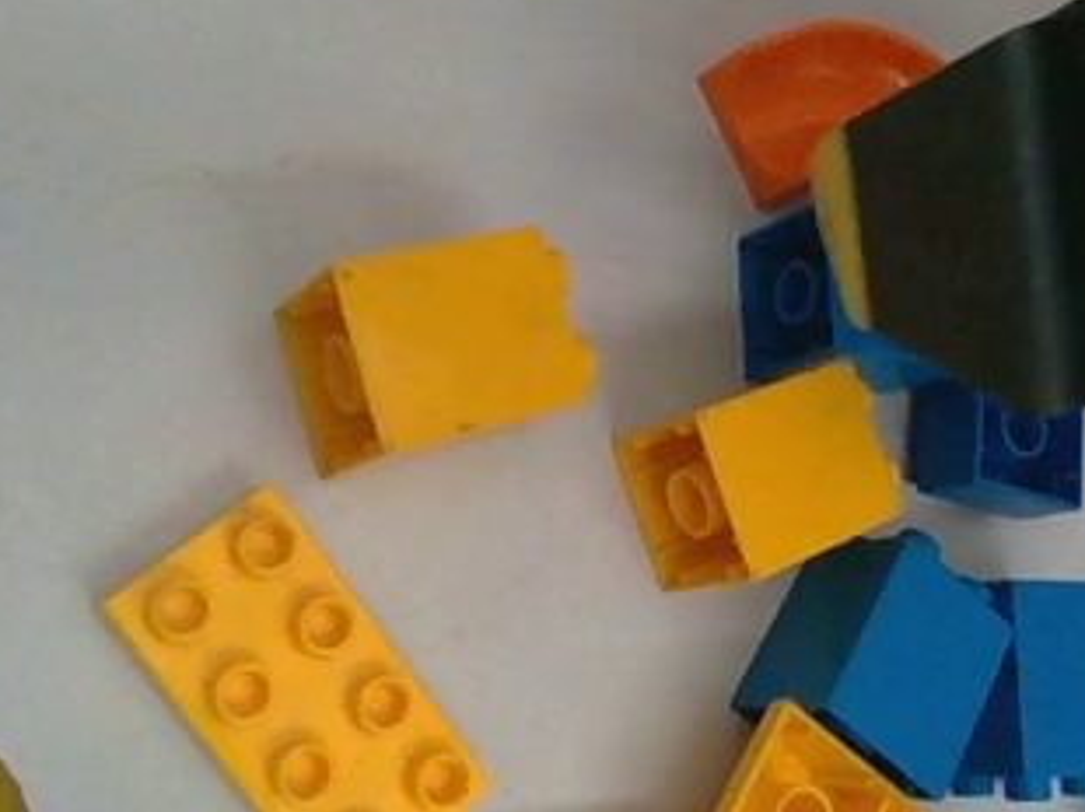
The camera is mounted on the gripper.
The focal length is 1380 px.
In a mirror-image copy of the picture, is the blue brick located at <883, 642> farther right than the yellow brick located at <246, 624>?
No.
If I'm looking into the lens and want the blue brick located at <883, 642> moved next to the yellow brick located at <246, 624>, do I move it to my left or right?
Right.
